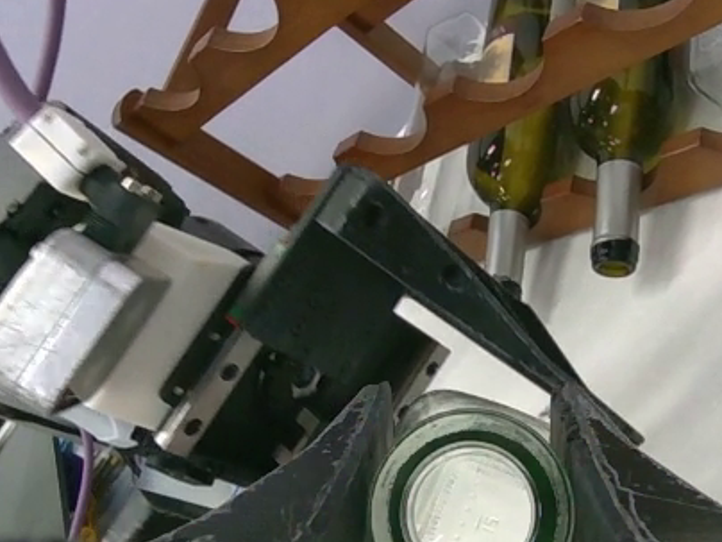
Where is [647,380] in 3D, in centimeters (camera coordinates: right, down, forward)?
(16.5, 6.3, 42.5)

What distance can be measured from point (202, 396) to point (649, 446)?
0.265 meters

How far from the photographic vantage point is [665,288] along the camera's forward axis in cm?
44.6

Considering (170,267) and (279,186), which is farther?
(279,186)

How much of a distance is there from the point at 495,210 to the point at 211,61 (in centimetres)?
20.9

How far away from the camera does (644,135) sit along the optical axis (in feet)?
1.527

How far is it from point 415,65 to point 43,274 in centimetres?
57.2

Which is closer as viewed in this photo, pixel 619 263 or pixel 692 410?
pixel 692 410

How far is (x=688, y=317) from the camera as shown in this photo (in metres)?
0.422

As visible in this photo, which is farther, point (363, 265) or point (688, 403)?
point (688, 403)

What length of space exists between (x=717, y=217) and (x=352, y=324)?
28.6 centimetres

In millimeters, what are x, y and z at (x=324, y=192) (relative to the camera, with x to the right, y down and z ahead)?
(-10, -23, 237)

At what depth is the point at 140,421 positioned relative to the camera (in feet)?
0.798

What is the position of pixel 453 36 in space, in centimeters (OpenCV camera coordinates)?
(8.4, -20.9, 69.8)

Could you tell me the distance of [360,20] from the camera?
70.1 cm

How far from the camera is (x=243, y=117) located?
861 millimetres

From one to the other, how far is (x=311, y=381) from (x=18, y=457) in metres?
1.008

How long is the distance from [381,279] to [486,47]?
389 millimetres

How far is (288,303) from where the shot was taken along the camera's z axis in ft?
0.798

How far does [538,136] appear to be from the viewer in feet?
1.786

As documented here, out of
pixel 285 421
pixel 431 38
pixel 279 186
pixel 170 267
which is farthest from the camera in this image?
pixel 431 38

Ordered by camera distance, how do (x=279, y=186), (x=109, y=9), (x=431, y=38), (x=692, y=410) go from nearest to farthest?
1. (x=692, y=410)
2. (x=279, y=186)
3. (x=431, y=38)
4. (x=109, y=9)

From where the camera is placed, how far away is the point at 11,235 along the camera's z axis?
26.2 centimetres
